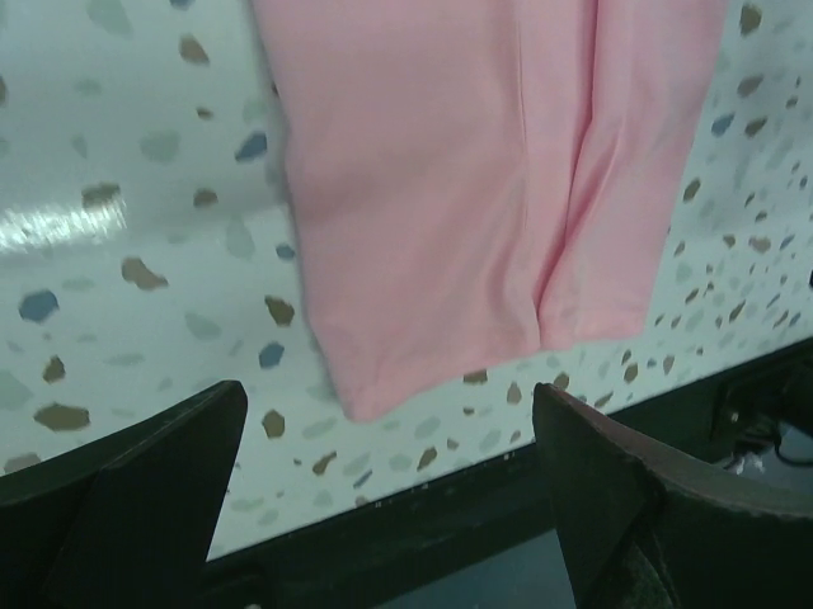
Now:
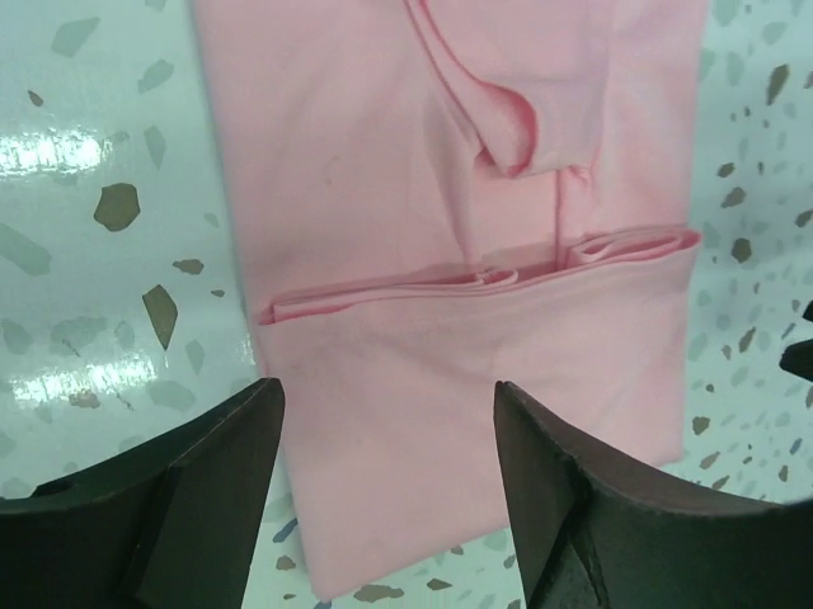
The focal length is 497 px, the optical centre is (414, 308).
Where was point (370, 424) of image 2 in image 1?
out of view
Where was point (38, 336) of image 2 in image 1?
out of view
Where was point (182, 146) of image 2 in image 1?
out of view
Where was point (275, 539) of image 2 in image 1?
[172, 0]
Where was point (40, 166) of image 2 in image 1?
out of view
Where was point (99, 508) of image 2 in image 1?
on the gripper
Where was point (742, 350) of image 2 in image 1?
out of view
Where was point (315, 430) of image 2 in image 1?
out of view
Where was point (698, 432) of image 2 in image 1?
[744, 31]
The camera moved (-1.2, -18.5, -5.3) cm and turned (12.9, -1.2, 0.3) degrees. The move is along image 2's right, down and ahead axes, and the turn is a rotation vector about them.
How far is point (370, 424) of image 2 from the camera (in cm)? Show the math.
Match in image 1: out of view, so can't triangulate
Depth by eye ≈ 25.3 cm
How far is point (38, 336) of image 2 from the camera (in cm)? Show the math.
Match in image 1: out of view, so can't triangulate
Depth by eye ≈ 18.8 cm
